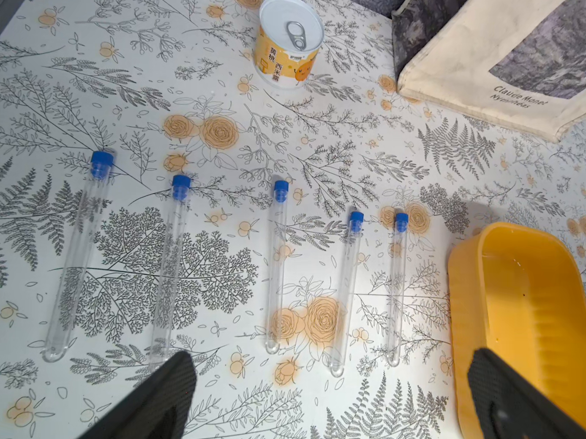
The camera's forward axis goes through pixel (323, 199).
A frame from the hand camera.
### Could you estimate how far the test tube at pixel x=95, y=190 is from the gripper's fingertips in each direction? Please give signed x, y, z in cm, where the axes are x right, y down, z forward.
-21.2, -5.9, 16.2

